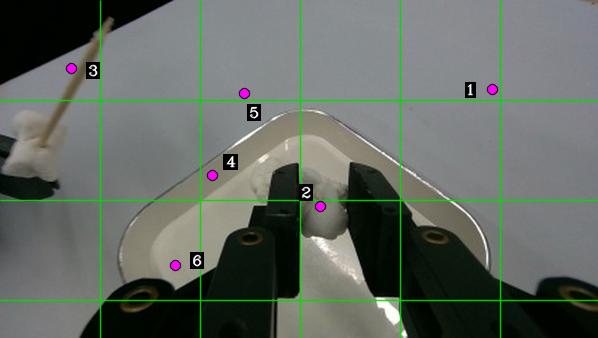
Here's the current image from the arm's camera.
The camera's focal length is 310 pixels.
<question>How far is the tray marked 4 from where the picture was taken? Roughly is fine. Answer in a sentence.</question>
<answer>It's 196 mm away.</answer>
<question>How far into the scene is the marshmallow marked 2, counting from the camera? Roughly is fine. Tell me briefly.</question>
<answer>About 90 mm from the camera.</answer>
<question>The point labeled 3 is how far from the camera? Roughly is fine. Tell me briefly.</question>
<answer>Around 361 mm.</answer>
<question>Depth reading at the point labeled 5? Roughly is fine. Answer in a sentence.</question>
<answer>It's 261 mm away.</answer>
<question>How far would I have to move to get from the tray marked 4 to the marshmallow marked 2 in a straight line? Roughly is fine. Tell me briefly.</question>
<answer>123 mm</answer>
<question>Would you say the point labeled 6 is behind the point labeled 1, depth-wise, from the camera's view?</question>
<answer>no</answer>
